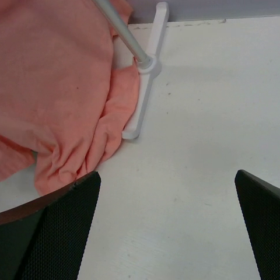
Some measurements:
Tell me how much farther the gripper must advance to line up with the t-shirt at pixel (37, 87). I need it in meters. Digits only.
0.296
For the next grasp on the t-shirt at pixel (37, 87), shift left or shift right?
left
